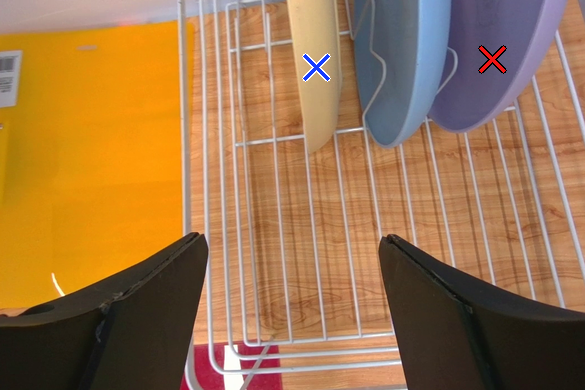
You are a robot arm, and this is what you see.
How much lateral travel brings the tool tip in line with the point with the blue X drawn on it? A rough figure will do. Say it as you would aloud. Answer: right: fifteen millimetres
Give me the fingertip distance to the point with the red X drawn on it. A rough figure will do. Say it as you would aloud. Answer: two hundred eleven millimetres
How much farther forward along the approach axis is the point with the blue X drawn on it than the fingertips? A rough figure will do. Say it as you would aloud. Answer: one hundred thirteen millimetres
